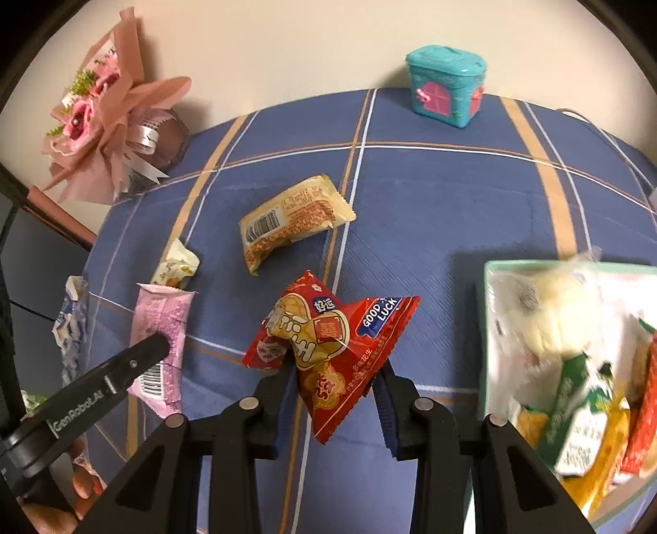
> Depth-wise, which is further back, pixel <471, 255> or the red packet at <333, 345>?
I think pixel <471, 255>.
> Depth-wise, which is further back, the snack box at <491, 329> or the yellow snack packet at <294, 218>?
I think the yellow snack packet.
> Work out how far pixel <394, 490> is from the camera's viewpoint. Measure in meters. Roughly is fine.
Depth: 0.13 m.
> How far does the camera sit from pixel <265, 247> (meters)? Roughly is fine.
The camera is 0.20 m from pixel <265, 247>.
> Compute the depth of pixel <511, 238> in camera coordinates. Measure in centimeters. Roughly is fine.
The camera is 17 cm from pixel <511, 238>.
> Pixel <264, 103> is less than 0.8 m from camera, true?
Yes
